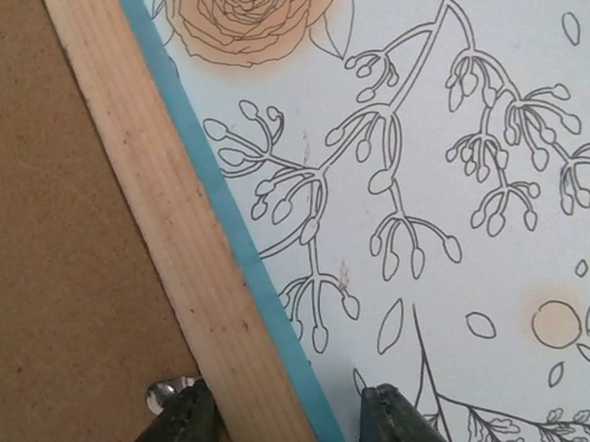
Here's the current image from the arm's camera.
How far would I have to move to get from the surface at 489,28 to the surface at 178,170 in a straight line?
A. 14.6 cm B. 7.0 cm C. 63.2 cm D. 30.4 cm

B

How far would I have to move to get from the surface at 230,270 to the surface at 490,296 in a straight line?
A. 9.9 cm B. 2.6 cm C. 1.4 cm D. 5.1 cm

D

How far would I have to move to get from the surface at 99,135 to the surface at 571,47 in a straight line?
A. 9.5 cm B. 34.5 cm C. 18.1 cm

A

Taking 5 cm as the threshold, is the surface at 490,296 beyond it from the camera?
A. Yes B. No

A

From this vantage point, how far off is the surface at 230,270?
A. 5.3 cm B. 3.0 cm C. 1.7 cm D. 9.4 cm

D

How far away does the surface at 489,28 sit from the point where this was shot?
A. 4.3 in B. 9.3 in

A

